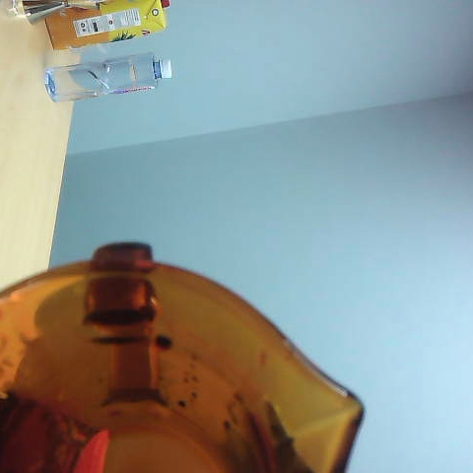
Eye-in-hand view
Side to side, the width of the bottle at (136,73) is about 5.8 centimeters.
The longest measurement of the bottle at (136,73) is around 23.2 centimeters.
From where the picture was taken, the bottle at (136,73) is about 81.1 centimeters away.
